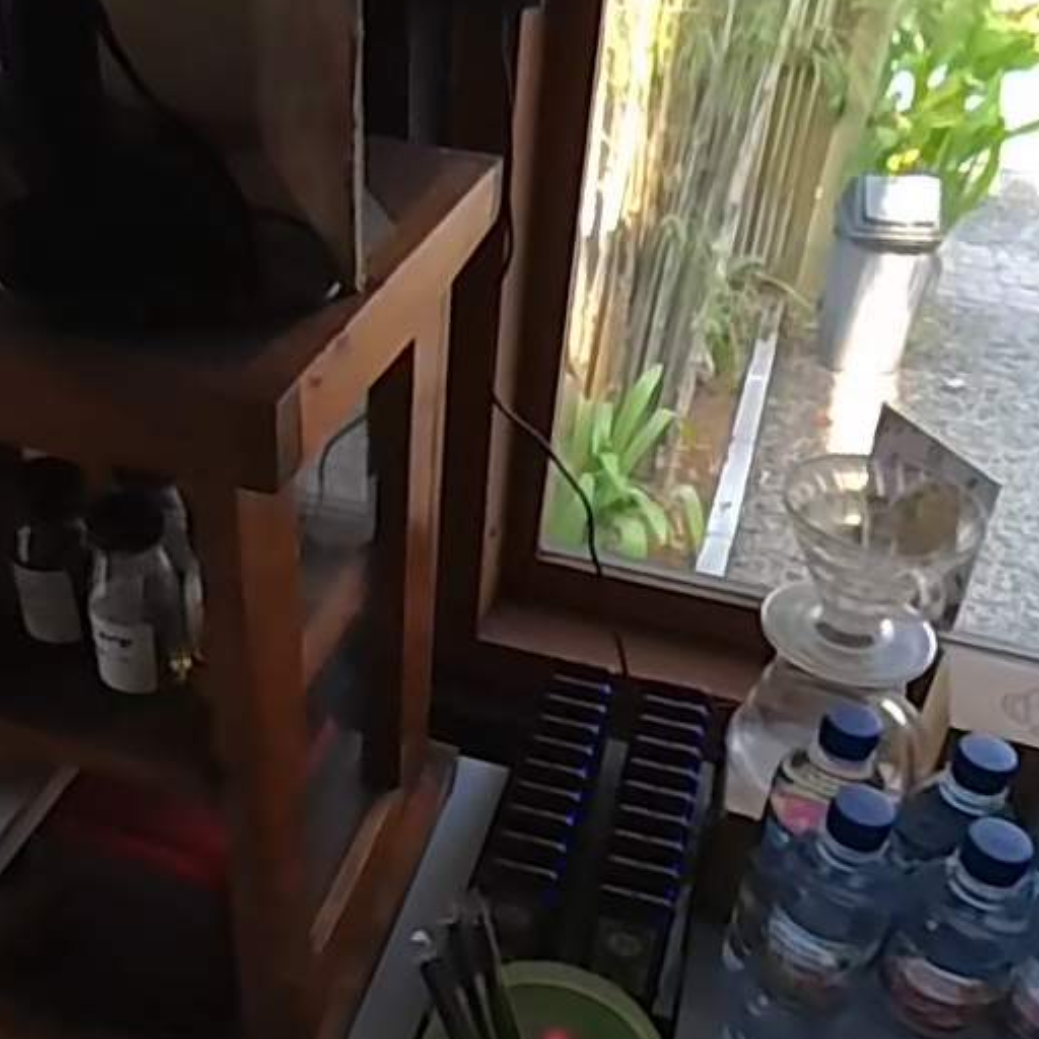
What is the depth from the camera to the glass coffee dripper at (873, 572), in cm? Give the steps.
Edges: (904, 466), (825, 683)
Actual span across the view: about 14.0 cm
Apparent span = sqrt((904 - 825)^2 + (683 - 466)^2) = 231 px
Focal length: about 1150 px
Distance from the camera = focal length * actual span / apparent span = 1150 * 14.0 / 231 = 69.7 cm
